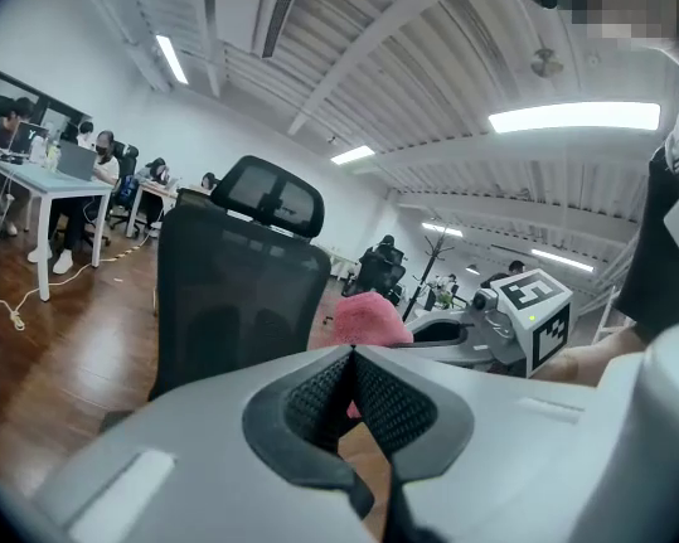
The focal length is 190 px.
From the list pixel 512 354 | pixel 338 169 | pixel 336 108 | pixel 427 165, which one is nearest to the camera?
pixel 512 354

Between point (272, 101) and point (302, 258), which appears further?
point (272, 101)

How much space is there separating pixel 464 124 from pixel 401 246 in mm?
3334

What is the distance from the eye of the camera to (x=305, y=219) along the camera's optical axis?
0.576 m

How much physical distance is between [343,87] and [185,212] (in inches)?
107.32

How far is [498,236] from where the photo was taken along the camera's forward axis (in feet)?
12.156

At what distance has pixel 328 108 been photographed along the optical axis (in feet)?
8.012

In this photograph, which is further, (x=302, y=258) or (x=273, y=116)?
(x=273, y=116)

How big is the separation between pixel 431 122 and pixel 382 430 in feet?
9.508

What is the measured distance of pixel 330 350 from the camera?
0.341ft

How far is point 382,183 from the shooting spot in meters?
4.531

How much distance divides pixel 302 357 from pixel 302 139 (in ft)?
14.401

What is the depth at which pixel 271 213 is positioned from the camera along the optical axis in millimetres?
523

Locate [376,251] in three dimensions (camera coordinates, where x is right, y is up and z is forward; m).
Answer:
(0.401, 0.221, 2.054)

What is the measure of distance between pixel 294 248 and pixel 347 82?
101.00 inches

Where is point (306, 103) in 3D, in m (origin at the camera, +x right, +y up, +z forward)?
(-0.519, 2.460, 2.202)

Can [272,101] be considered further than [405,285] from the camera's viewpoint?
No

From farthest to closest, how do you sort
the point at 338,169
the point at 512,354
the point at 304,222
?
1. the point at 338,169
2. the point at 304,222
3. the point at 512,354

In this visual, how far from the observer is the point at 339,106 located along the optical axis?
2.281 meters

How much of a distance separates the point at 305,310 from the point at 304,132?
4.124 m

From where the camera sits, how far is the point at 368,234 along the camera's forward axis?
4.874 meters

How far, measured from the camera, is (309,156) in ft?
11.905

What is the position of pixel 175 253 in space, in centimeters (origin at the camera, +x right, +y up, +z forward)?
(-37.9, 3.4, 36.6)
